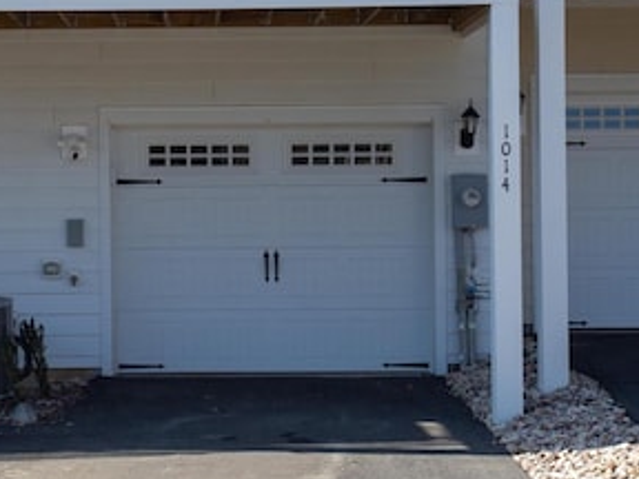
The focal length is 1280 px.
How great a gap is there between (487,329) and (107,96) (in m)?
3.55

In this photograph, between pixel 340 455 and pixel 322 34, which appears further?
pixel 322 34

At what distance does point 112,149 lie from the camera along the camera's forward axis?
10.3 m

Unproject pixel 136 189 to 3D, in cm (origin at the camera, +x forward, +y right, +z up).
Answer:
(1033, -148, 40)

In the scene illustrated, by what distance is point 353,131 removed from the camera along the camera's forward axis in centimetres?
1047

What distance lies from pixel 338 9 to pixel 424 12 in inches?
33.6

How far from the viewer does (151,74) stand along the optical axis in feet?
33.3

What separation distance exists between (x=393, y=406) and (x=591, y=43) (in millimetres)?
3738

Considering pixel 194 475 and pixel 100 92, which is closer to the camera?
pixel 194 475

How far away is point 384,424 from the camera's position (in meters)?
8.63

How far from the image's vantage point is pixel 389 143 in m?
10.5

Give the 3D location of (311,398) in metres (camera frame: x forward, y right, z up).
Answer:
(9.52, -0.06, -1.16)

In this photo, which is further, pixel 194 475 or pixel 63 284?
pixel 63 284

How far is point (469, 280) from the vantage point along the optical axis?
10.3 metres

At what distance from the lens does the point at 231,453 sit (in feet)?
25.8

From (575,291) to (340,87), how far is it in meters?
2.64

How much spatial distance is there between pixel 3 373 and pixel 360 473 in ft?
8.92

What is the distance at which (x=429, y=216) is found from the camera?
1049 centimetres

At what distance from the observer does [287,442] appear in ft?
26.7

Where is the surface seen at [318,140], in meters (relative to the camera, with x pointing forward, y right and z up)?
(10.47, -0.01, 0.80)

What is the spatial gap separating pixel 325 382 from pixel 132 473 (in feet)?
9.94
